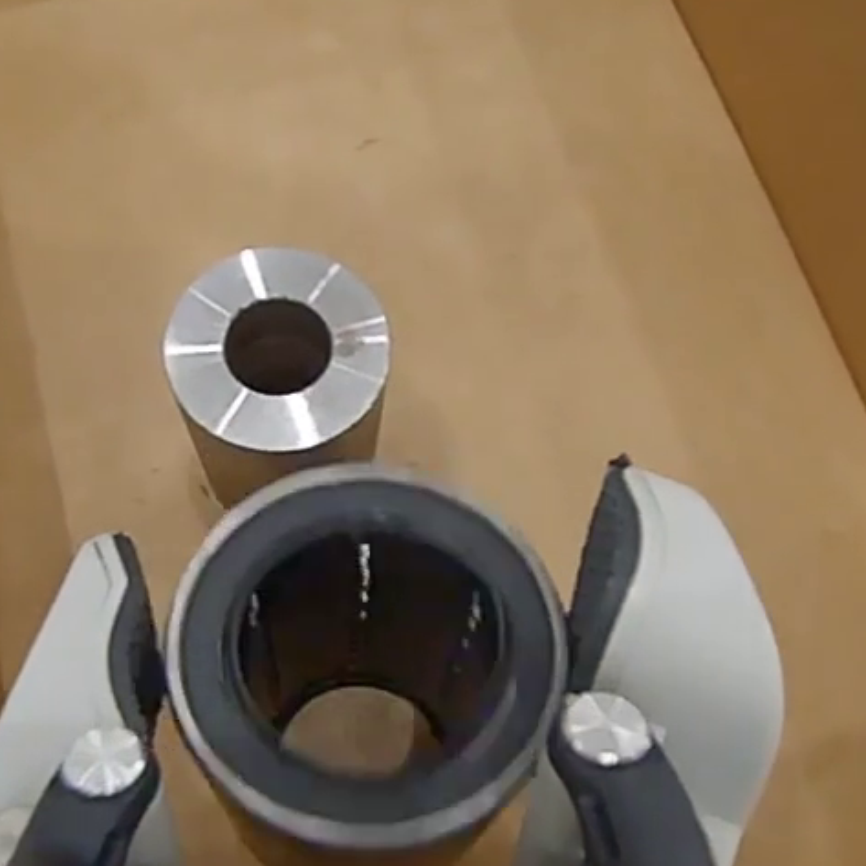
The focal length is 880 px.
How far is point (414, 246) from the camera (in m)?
0.204
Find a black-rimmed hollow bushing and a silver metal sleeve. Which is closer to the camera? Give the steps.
Black-rimmed hollow bushing: at (363, 817), depth ~ 9.8 cm
Silver metal sleeve: at (277, 442), depth ~ 14.0 cm
Compare the depths: 9.8 < 14.0
Closer to the camera: black-rimmed hollow bushing
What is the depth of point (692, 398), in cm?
19.6
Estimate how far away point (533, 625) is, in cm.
10.7
